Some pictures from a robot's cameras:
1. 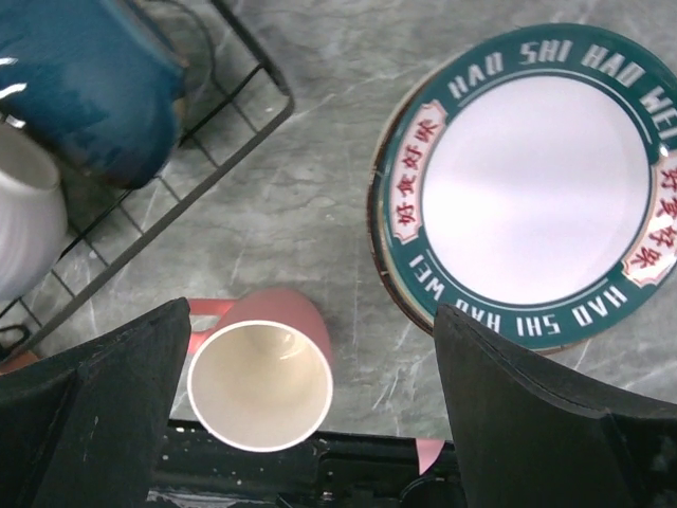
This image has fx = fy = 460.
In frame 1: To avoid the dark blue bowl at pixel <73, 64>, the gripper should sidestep right.
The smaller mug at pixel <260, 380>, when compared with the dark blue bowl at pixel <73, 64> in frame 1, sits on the right.
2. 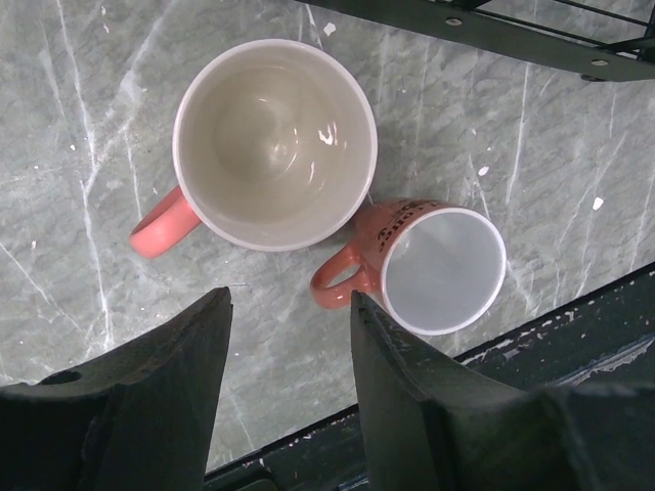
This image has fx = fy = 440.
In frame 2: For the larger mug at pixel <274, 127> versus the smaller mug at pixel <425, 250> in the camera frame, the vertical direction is up.
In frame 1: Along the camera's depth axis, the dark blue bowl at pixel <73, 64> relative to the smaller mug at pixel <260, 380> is closer.
